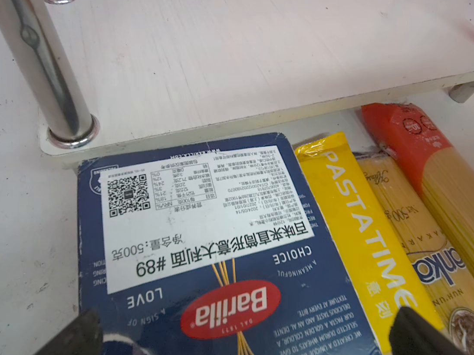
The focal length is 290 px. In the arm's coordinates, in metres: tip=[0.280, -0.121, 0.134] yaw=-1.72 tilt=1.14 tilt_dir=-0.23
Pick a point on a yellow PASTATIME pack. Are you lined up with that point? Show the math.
Yellow PASTATIME pack: pixel (388, 284)
Where the gripper would land if lowered straight down: (224, 350)
Offset right in the picture ≈ 0.116 m
Offset up in the picture ≈ 0.043 m
Picture right, in the arm's axes = (cos(yaw), sin(yaw)) = (cos(-1.72), sin(-1.72)) = (-0.149, -0.989)
Picture up, in the arm's axes = (-sin(yaw), cos(yaw)) = (0.989, -0.149)
Move = offset right × picture right + offset up × picture up = 0.116 × (-0.149, -0.989) + 0.043 × (0.989, -0.149) = (0.025, -0.121) m
Target = tip + move = (0.280, -0.121) + (0.025, -0.121) = (0.305, -0.242) m
Distance to move = √(0.025² + (-0.121)²) = 0.124 m
Lined up (within 0.02 m)? 0.124 ≥ 0.02, so no
